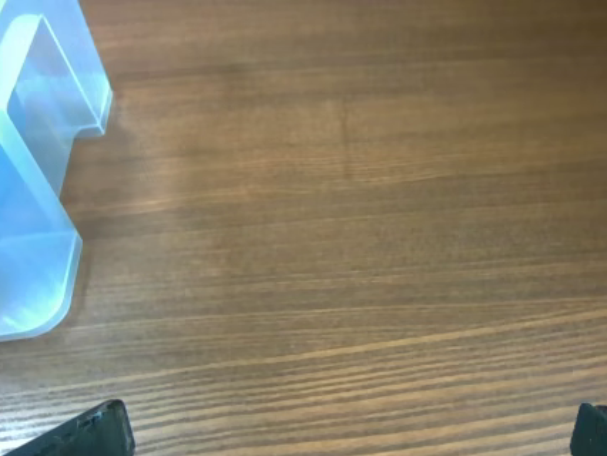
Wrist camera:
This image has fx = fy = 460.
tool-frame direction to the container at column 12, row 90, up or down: up
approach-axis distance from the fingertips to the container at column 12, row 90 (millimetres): 173
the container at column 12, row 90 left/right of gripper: left
